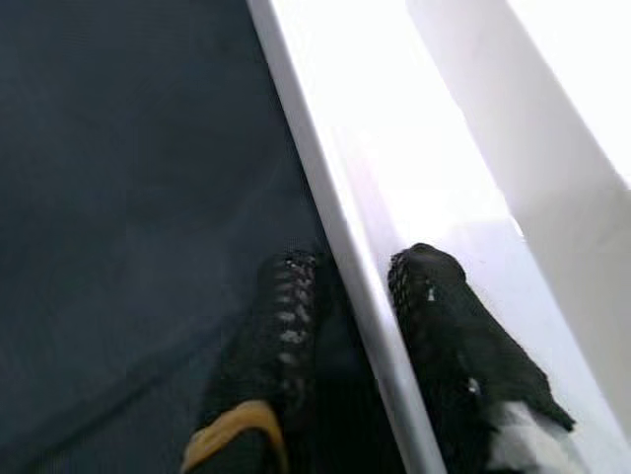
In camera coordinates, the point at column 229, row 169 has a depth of 123mm.
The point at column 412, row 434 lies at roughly 63mm from the camera.
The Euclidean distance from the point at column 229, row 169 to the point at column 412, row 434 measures 90mm.
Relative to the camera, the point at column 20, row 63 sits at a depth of 129mm.
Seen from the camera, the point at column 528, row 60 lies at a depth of 130mm.
